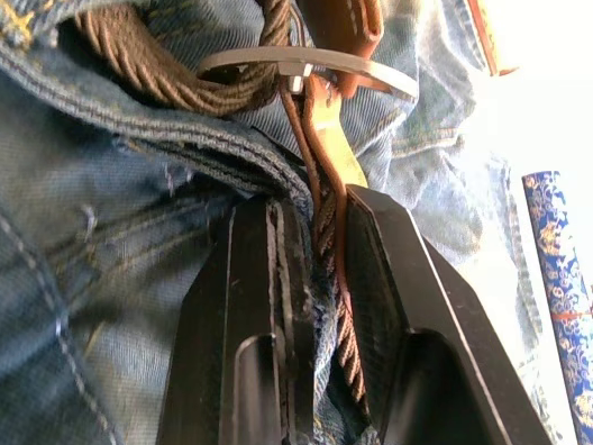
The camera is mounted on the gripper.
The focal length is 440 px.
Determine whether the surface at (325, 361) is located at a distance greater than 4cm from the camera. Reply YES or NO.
YES
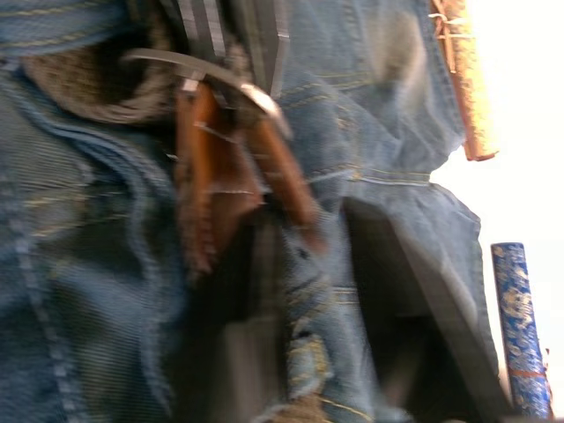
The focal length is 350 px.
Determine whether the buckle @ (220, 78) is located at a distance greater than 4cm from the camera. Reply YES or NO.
YES
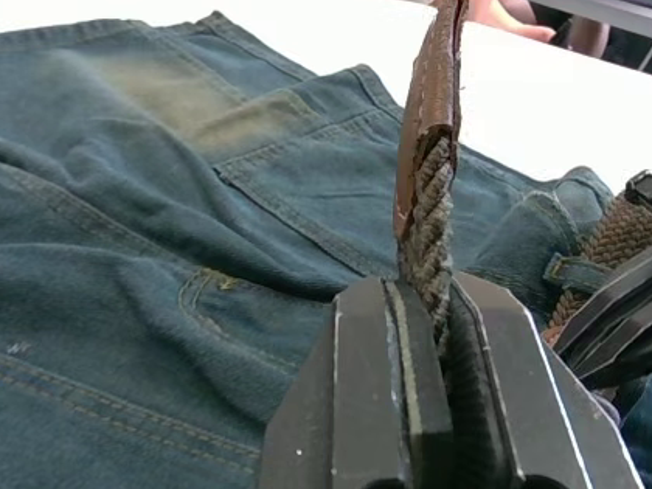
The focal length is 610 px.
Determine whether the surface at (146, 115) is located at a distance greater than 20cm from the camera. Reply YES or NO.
YES
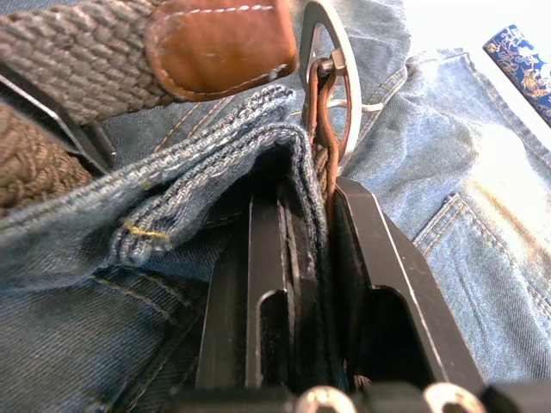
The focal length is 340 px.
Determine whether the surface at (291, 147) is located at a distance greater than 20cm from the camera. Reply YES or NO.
NO
